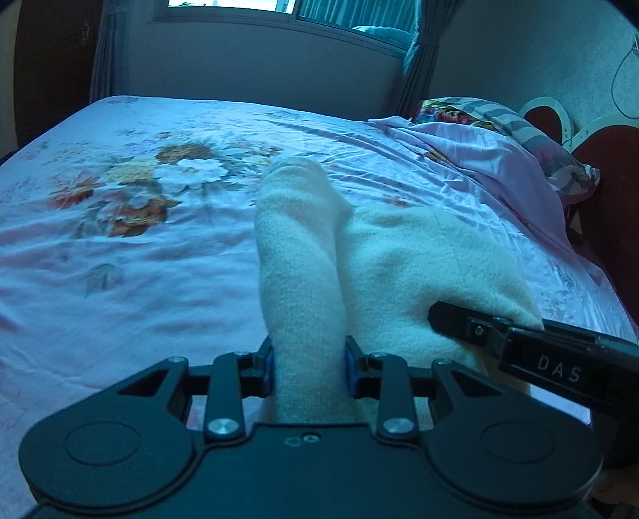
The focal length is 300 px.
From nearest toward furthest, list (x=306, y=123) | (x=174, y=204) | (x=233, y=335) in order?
(x=233, y=335) → (x=174, y=204) → (x=306, y=123)

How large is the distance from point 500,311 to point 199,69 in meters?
1.914

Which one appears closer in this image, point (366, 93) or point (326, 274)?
point (326, 274)

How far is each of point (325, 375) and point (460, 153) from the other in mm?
927

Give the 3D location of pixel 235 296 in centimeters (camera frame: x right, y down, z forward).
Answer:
(-8.2, 2.8, 31.3)

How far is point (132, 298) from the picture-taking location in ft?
0.906

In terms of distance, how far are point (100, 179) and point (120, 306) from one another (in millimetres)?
314

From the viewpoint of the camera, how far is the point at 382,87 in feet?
5.401

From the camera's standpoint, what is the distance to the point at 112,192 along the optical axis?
0.394 metres

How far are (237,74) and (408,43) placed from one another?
126.5cm

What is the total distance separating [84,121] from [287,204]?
3.003 ft

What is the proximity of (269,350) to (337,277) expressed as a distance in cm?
6.0

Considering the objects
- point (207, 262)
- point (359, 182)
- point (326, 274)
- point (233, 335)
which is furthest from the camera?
point (359, 182)

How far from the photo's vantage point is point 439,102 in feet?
3.292

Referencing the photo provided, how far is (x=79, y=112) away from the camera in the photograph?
698 millimetres

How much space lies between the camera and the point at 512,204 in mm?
728

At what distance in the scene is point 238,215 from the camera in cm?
41.6

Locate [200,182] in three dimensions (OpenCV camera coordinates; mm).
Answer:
(-191, -150, 469)

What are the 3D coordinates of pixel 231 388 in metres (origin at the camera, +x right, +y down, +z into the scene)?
(-0.023, 0.034, 0.078)

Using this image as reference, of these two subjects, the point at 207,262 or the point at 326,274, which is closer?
the point at 326,274

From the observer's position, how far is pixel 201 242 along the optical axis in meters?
0.363

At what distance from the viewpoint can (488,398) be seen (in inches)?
2.50
